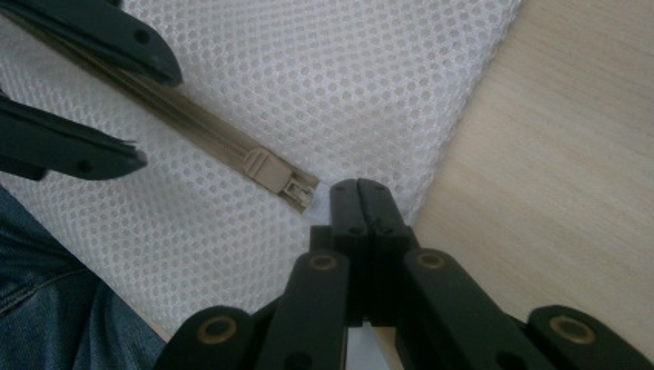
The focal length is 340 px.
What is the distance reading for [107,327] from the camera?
209 mm

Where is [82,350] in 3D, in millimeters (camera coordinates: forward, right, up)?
(209, -153, -104)

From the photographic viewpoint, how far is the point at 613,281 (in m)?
0.094

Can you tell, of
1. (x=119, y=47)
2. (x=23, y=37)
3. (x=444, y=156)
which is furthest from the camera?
(x=23, y=37)

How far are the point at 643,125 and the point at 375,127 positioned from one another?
7.5cm

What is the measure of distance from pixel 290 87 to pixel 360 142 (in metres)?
0.030

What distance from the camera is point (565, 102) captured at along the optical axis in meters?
0.098

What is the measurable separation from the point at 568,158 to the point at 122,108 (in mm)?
154

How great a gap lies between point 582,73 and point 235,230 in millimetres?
118

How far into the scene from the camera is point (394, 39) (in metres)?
0.108

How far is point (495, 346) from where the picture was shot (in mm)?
42

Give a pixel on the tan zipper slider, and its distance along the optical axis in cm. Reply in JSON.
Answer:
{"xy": [259, 165], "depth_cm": 11.2}

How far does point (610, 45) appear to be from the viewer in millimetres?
96

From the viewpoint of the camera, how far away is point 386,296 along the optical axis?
65mm

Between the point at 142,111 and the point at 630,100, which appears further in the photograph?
the point at 142,111

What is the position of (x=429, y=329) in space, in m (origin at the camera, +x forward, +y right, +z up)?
(0.050, 0.015, -0.021)

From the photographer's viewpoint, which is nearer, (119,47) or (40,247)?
(119,47)

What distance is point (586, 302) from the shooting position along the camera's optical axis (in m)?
0.095
